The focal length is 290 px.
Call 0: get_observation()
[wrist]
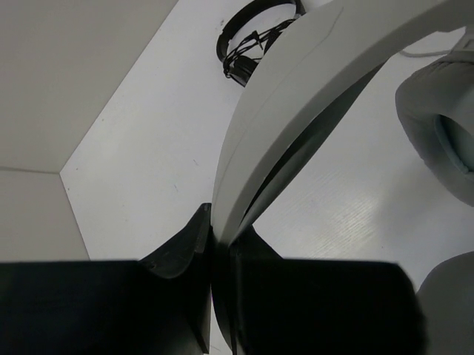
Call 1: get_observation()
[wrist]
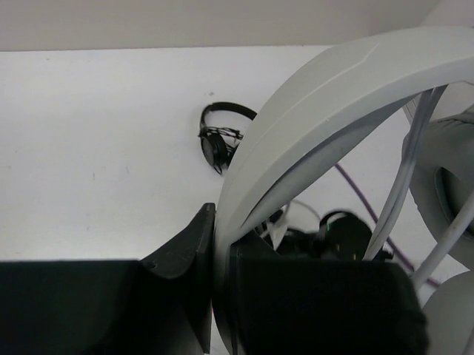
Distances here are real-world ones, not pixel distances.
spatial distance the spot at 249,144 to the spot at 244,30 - 28 in.
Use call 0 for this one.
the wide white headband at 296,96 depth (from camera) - 3 in.
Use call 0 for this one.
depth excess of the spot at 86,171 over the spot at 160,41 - 4 in.
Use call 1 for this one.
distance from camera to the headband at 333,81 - 3 in.
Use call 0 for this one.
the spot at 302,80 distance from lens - 3 in.
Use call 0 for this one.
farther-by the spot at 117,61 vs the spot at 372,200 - 11 in.
